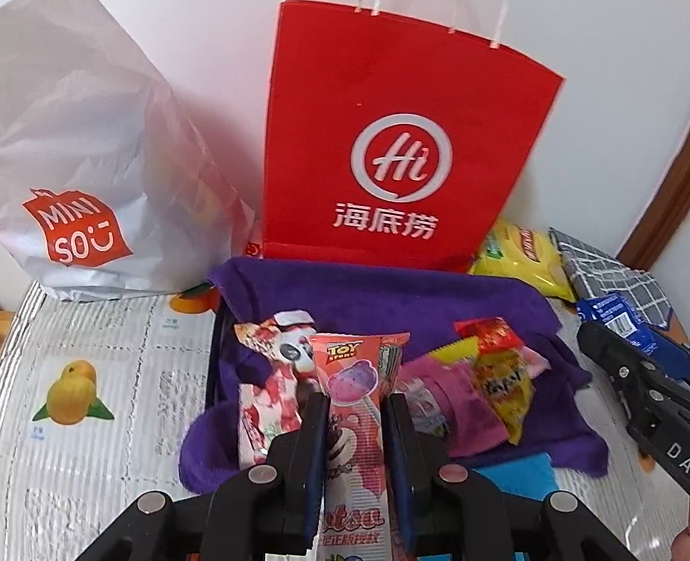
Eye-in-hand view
Prompt: is the camera less than 6 in away from the spot at (333, 61)
True or false?
Response: false

Prompt: is the camera less than 20 in away from the fruit-print tablecloth @ (84, 373)
True or false?
Response: true

Prompt: is the camera less than 20 in away from the spot at (381, 124)
True or false?
Response: true

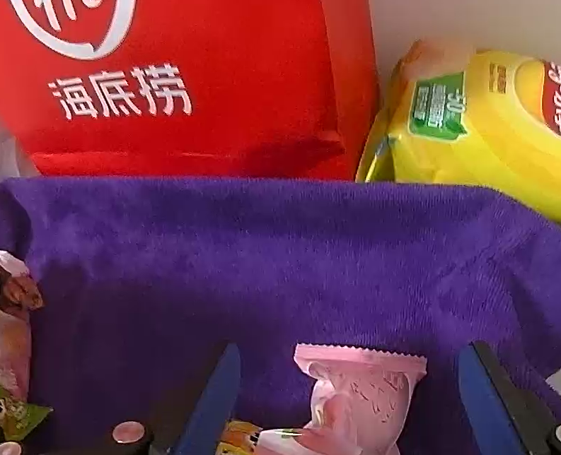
Prompt: is the camera less than 7 in away from the small pink packet @ (363, 406)
True or false?
Response: true

Prompt: is the camera less than 3 in away from the spot at (180, 95)
True or false?
Response: false

Prompt: is the camera less than 4 in away from the spot at (61, 40)
True or false?
Response: false

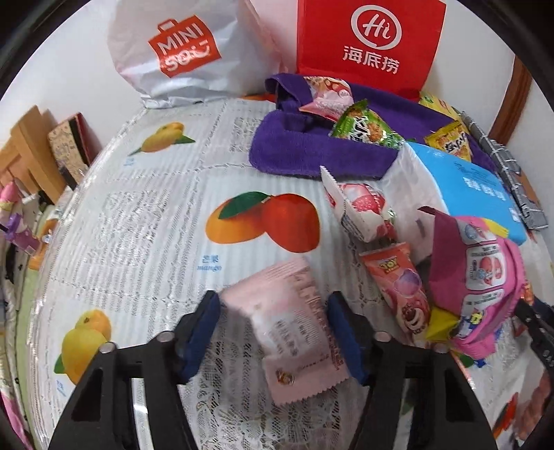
Prompt: is the camera less than 3 in away from the pale pink snack packet @ (294, 325)
True or false?
Response: false

Prompt: is the camera less than 2 in away from the spot at (289, 419)
True or false?
Response: false

Prompt: is the camera less than 1.9 in away from the spot at (193, 324)
True or false?
Response: false

